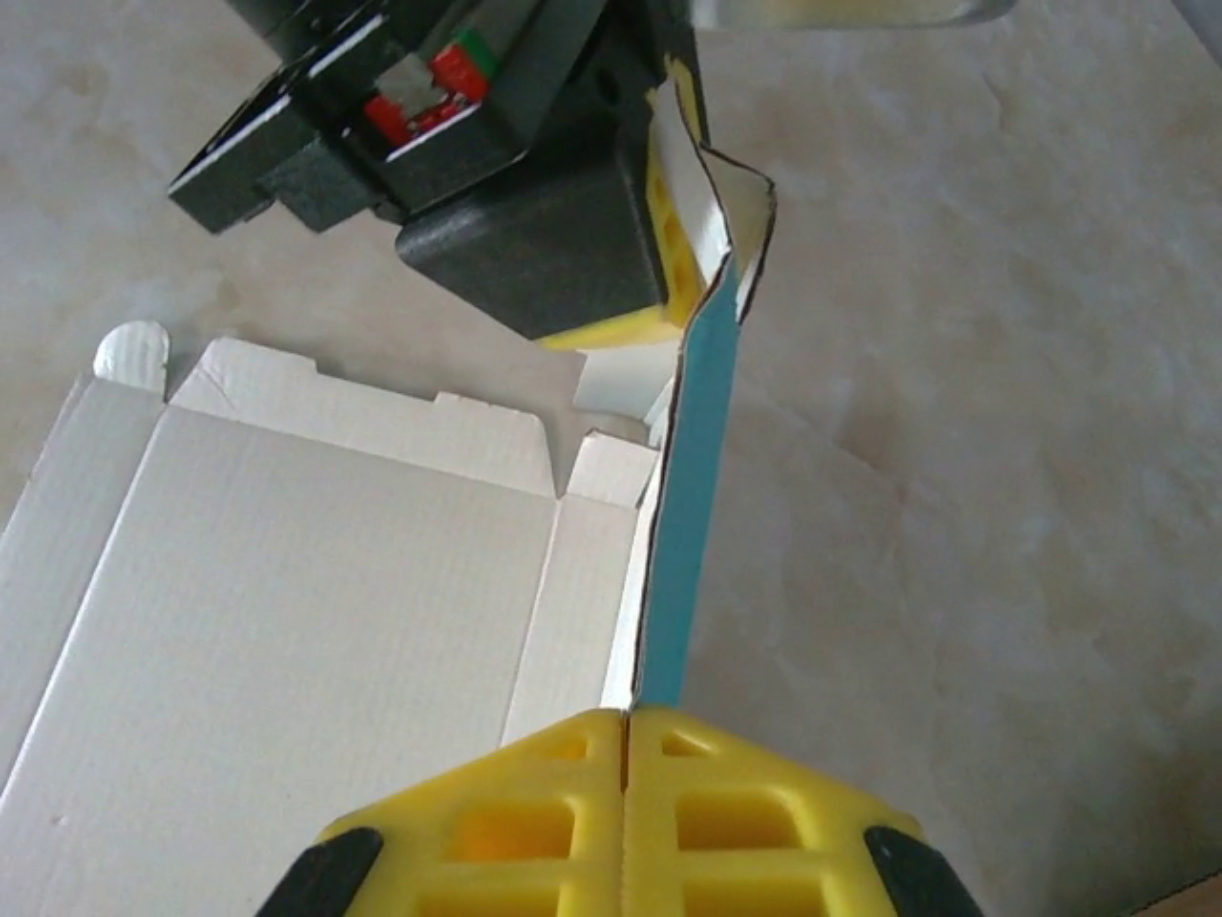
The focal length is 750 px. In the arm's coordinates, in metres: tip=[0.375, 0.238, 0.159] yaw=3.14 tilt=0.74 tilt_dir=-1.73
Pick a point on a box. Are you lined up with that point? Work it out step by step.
Box: at (294, 587)
Going straight down, the gripper lands at: (544, 709)
Gap right in the picture ≈ -0.078 m
Gap up in the picture ≈ 0.036 m
Picture right, in the arm's axes = (cos(yaw), sin(yaw)) = (cos(3.14), sin(3.14)) = (-1.000, 0.002)
Picture up, in the arm's axes = (-sin(yaw), cos(yaw)) = (-0.002, -1.000)
Move = gap right · picture right + gap up · picture up = -0.078 · (-1.000, 0.002) + 0.036 · (-0.002, -1.000) = (0.078, -0.036) m
Target = tip + move = (0.375, 0.238) + (0.078, -0.036) = (0.453, 0.202) m
Length of the move = √(0.078² + (-0.036)²) = 0.086 m
Lined up (within 0.02 m)? 0.086 ≥ 0.02, so no
